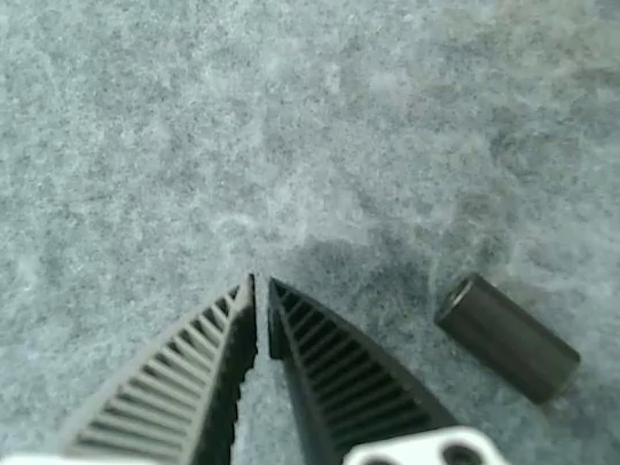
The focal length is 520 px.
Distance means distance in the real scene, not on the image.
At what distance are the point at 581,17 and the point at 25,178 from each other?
0.552 feet

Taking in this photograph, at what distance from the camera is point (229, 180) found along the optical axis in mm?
149

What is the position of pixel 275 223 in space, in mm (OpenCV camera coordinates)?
(-10, -2, 146)

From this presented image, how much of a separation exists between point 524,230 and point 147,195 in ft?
0.348

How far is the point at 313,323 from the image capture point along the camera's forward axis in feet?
0.370

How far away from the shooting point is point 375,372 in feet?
0.312

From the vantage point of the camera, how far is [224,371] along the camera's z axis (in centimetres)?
9.5

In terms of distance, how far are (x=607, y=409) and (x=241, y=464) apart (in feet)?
0.310

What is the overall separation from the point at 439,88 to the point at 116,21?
0.100 meters

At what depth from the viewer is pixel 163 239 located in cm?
14.8

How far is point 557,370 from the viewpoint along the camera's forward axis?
12.2cm

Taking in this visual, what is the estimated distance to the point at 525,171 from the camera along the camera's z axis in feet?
0.467

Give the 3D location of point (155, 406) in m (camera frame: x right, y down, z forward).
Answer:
(-0.026, 0.029, 0.086)

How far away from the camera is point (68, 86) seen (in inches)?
6.22

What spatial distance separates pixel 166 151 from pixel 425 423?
107 mm

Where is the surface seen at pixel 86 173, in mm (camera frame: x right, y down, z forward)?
(-66, -17, 153)

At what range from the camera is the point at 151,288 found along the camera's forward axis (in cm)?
14.6

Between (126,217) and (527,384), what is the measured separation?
11.6 centimetres
